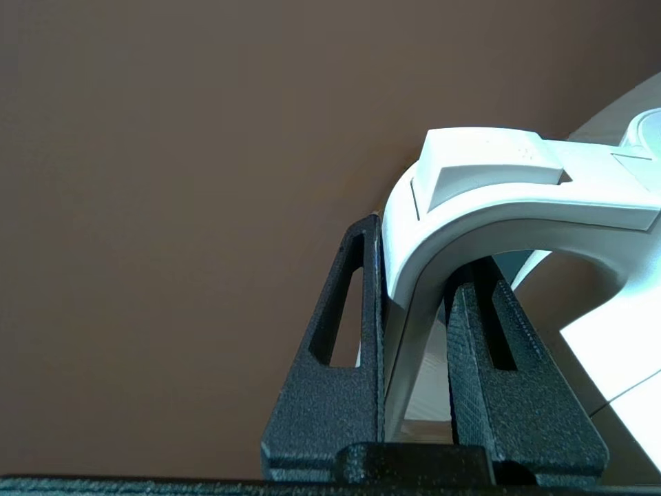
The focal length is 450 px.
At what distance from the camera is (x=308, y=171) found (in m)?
0.516

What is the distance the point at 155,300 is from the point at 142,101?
20.3cm

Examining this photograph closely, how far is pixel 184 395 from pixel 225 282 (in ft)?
0.470

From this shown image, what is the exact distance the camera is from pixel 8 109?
41.9 centimetres

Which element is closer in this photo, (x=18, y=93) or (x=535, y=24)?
(x=18, y=93)

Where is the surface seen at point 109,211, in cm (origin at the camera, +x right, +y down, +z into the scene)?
(-21.5, -3.5, 46.4)

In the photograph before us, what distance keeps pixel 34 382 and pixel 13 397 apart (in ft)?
0.076

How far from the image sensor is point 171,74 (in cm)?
44.9

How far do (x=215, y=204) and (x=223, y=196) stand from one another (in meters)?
0.011

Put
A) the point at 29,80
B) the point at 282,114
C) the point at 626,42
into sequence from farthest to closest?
the point at 626,42
the point at 282,114
the point at 29,80

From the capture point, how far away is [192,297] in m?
0.512

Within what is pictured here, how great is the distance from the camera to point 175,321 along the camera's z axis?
0.513 meters

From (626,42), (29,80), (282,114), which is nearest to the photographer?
(29,80)

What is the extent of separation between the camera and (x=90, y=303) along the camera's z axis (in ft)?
1.577

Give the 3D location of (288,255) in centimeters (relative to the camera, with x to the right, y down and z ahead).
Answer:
(-4.7, 0.9, 53.5)

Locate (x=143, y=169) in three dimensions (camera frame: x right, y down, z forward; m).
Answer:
(-0.182, -0.077, 0.464)

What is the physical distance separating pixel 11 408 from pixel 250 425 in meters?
0.249

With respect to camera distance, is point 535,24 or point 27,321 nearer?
point 27,321

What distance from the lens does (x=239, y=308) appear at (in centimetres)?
53.3

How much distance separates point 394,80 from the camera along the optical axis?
51.9cm

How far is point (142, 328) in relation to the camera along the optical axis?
0.503 meters

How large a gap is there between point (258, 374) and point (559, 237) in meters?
0.495
